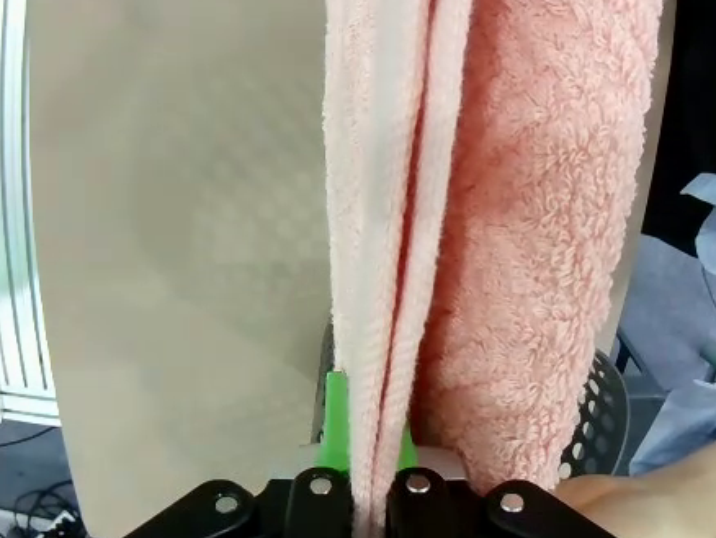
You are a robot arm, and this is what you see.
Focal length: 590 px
How far is pixel (44, 458) from pixel (180, 251) (centimetres)? No need to be exact. Just the number.
161
Camera distance of pixel (180, 251) (centimetres)? No need to be exact. Just the number.
52
How far is pixel (257, 23) from where the picture was taken (centimetres)? No need to be exact. Just the number.
46
Distance of pixel (210, 246) from the lens (centimetres)? No need to be exact. Just the number.
52
Does pixel (44, 458) appear closer to the camera than pixel (123, 308) in this picture? Answer yes or no.
no
Can you estimate how far pixel (210, 246) is from pixel (257, 23) (centimetres)? No need to be exact. Just the number.
20
In this picture, how far from the camera is pixel (48, 331) (centimetres)? No need to be exact. Just the number.
53
How far off is pixel (41, 201) from whoever took this picture (centimetres)? No need to be exact. Just the number.
48
